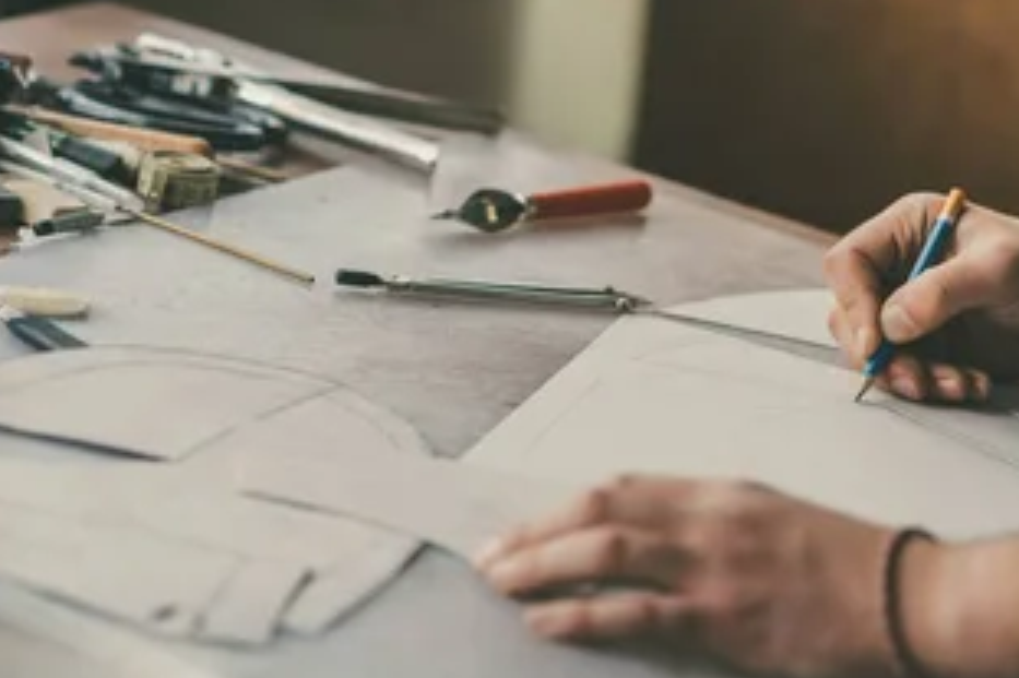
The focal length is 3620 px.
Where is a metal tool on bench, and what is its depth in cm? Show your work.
Location: (578, 302)
Opposite edges: (342, 270), (840, 355)
Size in pixels = sqrt((840 - 342)^2 + (355 - 270)^2) = 505 px
Actual size ≈ 23.4 cm
Distance from the camera = focal length * actual size / size in pixels = 3620 * 23.4 / 505 = 167.7 cm
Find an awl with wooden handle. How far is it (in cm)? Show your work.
Location: (548, 204)
Opposite edges: (437, 217), (650, 194)
Size in pixels = sqrt((650 - 437)^2 + (217 - 194)^2) = 214 px
Actual size ≈ 10.5 cm
Distance from the camera = focal length * actual size / size in pixels = 3620 * 10.5 / 214 = 177.6 cm
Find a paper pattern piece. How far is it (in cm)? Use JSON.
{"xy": [807, 437], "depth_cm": 155.5}
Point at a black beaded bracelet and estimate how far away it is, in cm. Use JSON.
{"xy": [899, 617], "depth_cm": 136.7}
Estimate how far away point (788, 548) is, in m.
1.380
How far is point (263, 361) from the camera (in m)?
1.569
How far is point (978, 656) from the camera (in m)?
1.356
